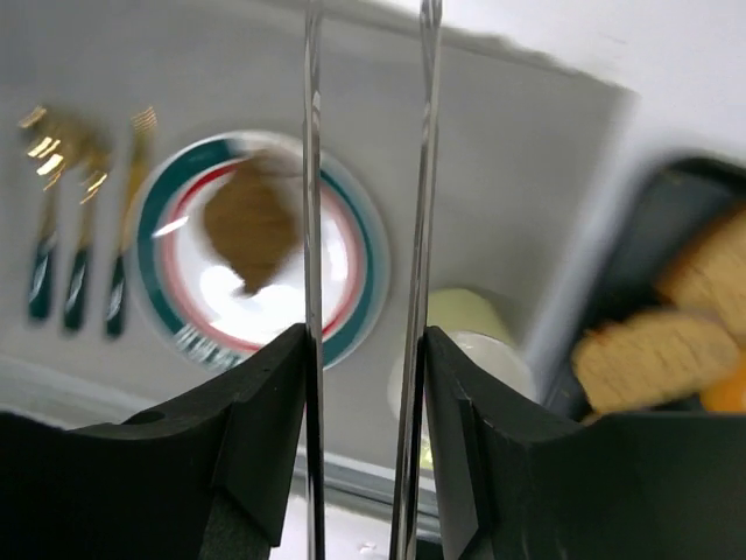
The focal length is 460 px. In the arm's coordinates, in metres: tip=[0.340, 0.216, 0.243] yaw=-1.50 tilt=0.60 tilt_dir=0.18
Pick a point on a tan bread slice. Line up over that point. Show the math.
Tan bread slice: pixel (648, 361)
Spot straight below the gripper: (399, 226)
Gap right in the image: about 0.194 m
Gap up in the image: about -0.098 m
Image right, in the arm's axes = (cos(yaw), sin(yaw)) = (cos(-1.50), sin(-1.50)) = (0.071, -0.997)
Image up, in the arm's axes = (-sin(yaw), cos(yaw)) = (0.997, 0.071)
Move = gap right * image right + gap up * image up = 0.194 * (0.071, -0.997) + (-0.098) * (0.997, 0.071) = (-0.084, -0.200) m
Target = tip + move = (0.340, 0.216) + (-0.084, -0.200) = (0.256, 0.016) m
Distance to move = sqrt((-0.084)^2 + (-0.200)^2) = 0.217 m
Lined up before moving (within 0.02 m)? 0.217 >= 0.02, so no
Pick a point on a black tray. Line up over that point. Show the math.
Black tray: pixel (692, 191)
Spot straight below the gripper: (399, 226)
Gap right in the image: about 0.222 m
Gap up in the image: about 0.028 m
Image right, in the arm's axes = (cos(yaw), sin(yaw)) = (cos(-1.50), sin(-1.50)) = (0.071, -0.997)
Image up, in the arm's axes = (-sin(yaw), cos(yaw)) = (0.997, 0.071)
Move = gap right * image right + gap up * image up = 0.222 * (0.071, -0.997) + 0.028 * (0.997, 0.071) = (0.044, -0.219) m
Target = tip + move = (0.340, 0.216) + (0.044, -0.219) = (0.384, -0.003) m
Distance to move = sqrt(0.044^2 + (-0.219)^2) = 0.223 m
Lined up before moving (within 0.02 m)? 0.223 >= 0.02, so no
